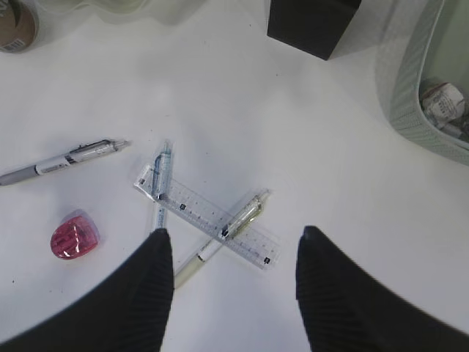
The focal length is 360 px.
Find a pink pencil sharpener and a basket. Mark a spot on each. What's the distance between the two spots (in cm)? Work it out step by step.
Pink pencil sharpener: at (74, 238), depth ~ 36.1 cm
Basket: at (407, 81), depth ~ 31.6 cm
Difference across the image ~ 34.3 cm
Depth difference = 36.1 - 31.6 = 4.5 cm
Straight-line distance = sqrt(difference across the image**2 + depth difference**2) = sqrt(34.3**2 + 4.5**2) = 34.6 cm
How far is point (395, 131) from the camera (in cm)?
37.5
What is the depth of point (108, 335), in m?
0.06
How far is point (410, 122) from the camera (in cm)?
31.1
